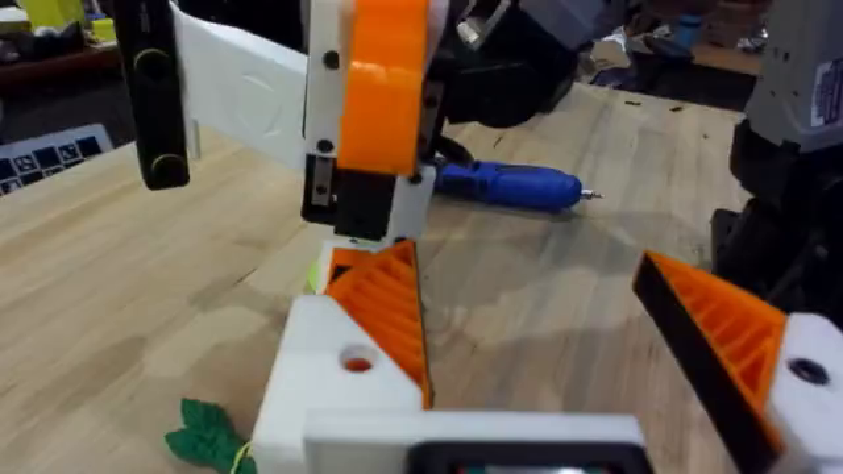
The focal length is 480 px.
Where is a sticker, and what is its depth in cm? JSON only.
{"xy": [826, 103], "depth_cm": 31.5}
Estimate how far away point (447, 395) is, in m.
0.339
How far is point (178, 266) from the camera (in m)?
0.438
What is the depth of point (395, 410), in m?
0.116
